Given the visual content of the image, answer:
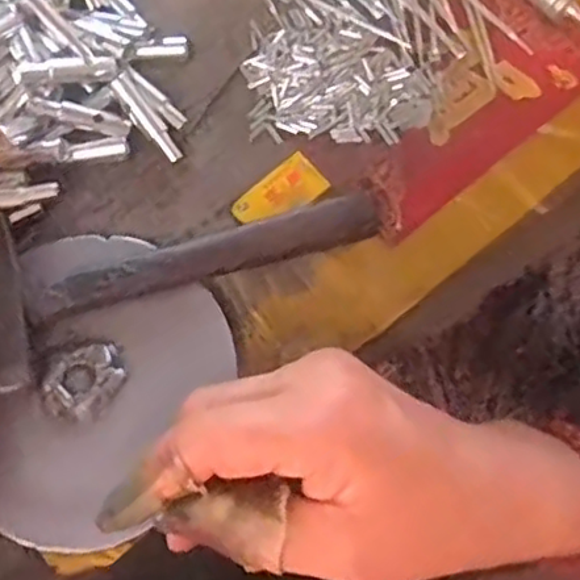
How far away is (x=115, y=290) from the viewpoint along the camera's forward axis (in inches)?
13.17

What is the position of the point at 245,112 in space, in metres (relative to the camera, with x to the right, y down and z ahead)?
(-0.023, -0.091, 0.383)

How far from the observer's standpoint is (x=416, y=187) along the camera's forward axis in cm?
37.2

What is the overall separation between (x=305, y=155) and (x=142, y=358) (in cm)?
12.5

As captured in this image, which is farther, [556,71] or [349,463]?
[556,71]

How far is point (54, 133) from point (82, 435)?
14.4 centimetres

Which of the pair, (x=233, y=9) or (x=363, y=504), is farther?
(x=233, y=9)

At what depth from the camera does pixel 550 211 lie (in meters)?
0.372

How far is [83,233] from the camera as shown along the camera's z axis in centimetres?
35.9

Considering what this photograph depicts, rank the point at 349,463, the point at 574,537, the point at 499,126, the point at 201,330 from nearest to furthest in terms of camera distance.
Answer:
the point at 349,463
the point at 574,537
the point at 201,330
the point at 499,126

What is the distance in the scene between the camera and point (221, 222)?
1.202 ft

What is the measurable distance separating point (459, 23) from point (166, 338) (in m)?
0.223

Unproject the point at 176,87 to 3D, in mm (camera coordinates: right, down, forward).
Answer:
(-59, -106, 388)

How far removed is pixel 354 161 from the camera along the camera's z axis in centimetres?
37.4

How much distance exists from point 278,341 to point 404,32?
17.7cm

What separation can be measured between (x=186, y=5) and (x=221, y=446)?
0.801 feet

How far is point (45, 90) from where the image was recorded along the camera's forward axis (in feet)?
1.185

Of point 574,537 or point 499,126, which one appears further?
point 499,126

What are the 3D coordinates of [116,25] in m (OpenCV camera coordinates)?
(-0.091, -0.139, 0.383)

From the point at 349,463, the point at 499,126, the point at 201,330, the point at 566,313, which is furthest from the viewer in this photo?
the point at 566,313

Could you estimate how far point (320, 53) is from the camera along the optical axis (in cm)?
38.8

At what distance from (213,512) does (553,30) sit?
0.291 metres

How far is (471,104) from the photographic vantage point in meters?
0.383
